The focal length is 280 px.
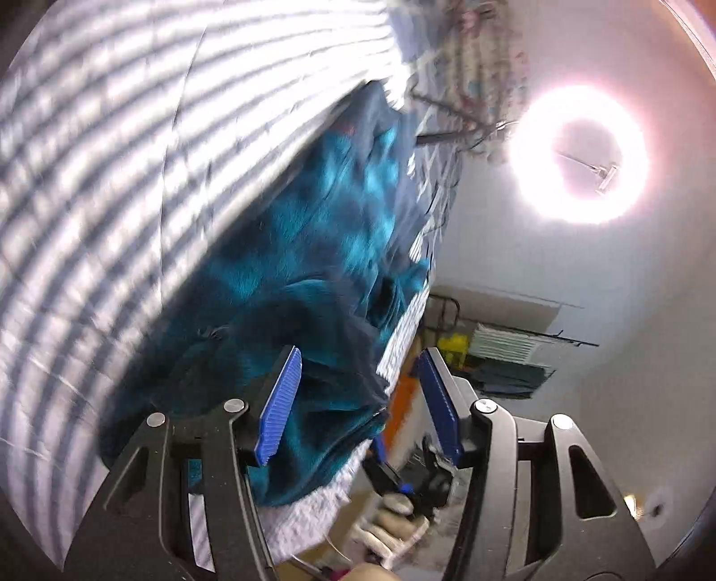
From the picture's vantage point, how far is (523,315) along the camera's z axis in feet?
7.55

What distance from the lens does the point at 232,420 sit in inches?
2.66

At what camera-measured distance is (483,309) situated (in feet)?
8.01

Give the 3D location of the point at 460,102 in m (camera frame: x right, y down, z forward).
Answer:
(0.367, -0.661, 0.792)

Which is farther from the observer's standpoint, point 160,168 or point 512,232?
point 512,232

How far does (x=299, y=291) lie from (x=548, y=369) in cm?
296.0

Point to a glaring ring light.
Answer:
(580, 154)

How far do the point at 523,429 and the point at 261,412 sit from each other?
82 millimetres

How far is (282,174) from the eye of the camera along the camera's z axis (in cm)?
21.0

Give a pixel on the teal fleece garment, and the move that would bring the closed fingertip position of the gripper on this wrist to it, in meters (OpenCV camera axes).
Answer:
(313, 268), offset (-0.031, -0.045, 0.057)

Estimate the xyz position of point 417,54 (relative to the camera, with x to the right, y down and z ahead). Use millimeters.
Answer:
(127, -497, 432)

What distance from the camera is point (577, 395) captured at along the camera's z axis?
266.5 centimetres

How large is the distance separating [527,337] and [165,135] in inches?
97.15

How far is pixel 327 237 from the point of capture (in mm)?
195

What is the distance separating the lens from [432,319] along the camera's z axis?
237.8 centimetres

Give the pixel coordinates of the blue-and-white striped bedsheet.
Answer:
(112, 157)

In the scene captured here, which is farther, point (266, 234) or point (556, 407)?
point (556, 407)

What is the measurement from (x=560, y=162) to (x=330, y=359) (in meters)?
0.49

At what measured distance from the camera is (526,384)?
227.1cm

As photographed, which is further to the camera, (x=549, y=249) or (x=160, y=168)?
(x=549, y=249)
